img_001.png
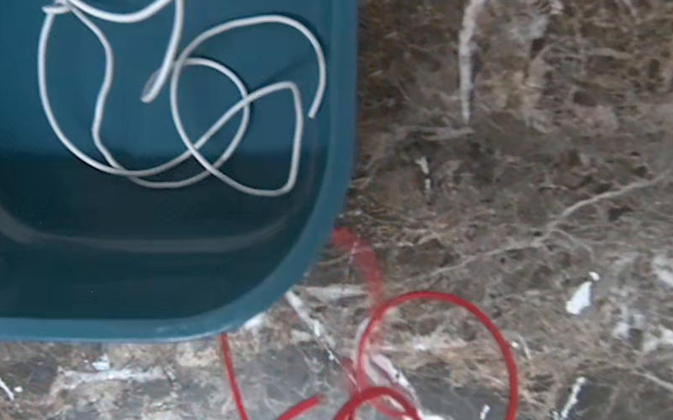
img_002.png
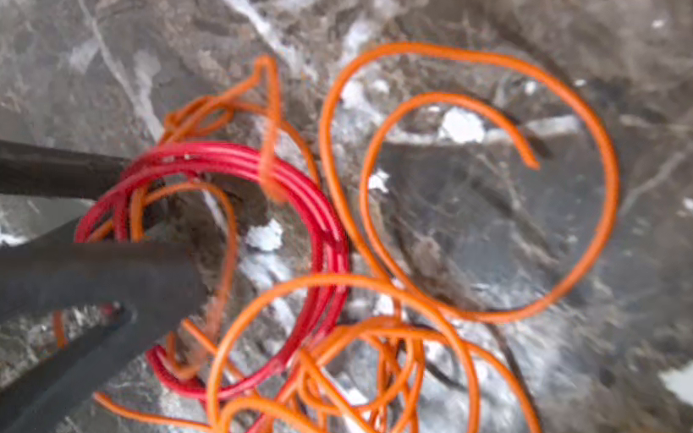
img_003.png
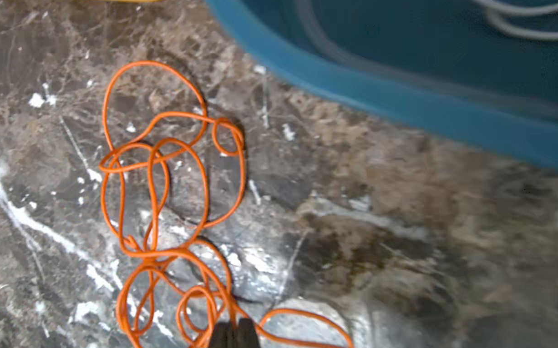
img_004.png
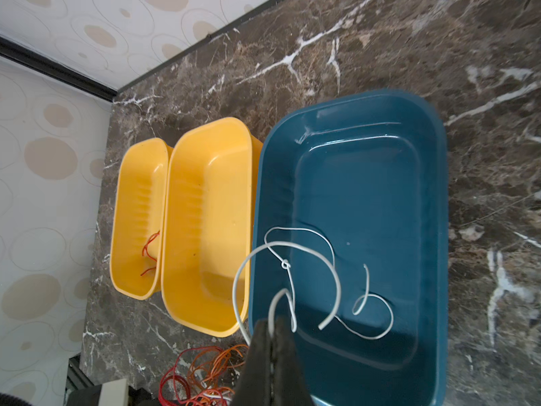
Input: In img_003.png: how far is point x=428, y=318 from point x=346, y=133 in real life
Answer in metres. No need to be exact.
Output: 0.07 meters
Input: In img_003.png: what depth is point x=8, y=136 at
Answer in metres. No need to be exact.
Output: 0.16 meters
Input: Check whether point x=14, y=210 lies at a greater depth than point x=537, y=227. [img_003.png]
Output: Yes
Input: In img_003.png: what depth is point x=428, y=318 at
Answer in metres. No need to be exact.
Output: 0.12 meters
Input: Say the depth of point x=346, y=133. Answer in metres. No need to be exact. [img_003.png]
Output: 0.12 meters
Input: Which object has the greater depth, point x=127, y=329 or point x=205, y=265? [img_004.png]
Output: Point x=127, y=329
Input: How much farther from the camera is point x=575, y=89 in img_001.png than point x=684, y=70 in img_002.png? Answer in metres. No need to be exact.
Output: 0.10 meters
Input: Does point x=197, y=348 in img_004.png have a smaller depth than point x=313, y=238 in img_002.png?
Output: No
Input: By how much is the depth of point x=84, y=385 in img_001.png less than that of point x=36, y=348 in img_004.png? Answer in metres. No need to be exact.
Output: 0.38 meters
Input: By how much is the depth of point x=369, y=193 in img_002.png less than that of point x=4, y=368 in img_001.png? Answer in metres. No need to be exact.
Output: 0.09 meters
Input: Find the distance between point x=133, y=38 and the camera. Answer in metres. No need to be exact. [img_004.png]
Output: 0.50 meters
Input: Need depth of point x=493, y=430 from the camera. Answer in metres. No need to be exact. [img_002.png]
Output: 0.11 meters
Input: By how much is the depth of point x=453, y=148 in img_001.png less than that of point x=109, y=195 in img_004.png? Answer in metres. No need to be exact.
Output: 0.42 meters
